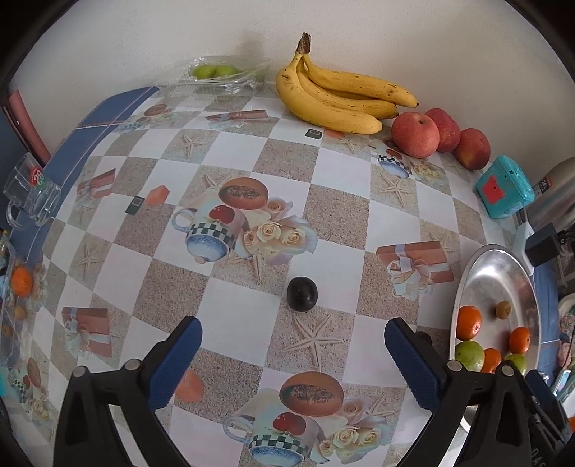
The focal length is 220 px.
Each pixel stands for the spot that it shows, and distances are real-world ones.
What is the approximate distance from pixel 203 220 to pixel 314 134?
0.179 metres

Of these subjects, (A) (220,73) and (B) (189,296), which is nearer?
(B) (189,296)

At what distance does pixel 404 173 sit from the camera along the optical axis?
0.248 m

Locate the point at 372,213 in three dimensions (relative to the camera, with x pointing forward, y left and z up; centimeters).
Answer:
(21.8, -8.5, 4.1)

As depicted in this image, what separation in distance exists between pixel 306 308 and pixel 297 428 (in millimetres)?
104

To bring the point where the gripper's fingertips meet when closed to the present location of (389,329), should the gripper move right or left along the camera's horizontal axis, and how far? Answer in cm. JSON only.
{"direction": "right", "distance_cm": 5.1}

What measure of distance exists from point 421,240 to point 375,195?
7.3cm

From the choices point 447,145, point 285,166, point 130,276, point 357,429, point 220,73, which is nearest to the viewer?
point 357,429

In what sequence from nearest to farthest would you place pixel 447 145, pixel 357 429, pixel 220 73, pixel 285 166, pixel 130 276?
pixel 357 429, pixel 130 276, pixel 285 166, pixel 447 145, pixel 220 73

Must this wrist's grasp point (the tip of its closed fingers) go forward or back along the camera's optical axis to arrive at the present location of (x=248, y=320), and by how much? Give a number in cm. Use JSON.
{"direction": "forward", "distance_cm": 4.3}

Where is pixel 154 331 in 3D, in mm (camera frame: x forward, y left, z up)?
(160, 122, -70)

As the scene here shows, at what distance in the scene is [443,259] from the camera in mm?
207

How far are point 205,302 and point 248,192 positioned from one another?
0.385 feet

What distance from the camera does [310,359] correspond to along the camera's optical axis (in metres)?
0.164

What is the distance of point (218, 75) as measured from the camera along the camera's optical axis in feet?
0.940

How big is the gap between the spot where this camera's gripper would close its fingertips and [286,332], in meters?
0.051

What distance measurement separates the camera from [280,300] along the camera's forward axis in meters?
0.182

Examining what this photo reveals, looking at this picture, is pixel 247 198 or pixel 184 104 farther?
pixel 184 104

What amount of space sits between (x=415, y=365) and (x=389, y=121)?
0.362 metres

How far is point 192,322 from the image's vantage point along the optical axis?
3.75 inches

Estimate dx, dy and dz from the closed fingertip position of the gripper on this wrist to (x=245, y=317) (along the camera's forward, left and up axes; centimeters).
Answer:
(4.4, 3.8, -1.8)

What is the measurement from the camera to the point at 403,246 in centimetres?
20.7

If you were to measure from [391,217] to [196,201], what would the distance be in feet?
0.684

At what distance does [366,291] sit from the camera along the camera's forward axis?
0.189 metres

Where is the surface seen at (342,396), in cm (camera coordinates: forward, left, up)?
(15.2, -4.2, -12.0)

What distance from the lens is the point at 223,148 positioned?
241 millimetres

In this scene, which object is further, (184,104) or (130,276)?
(184,104)
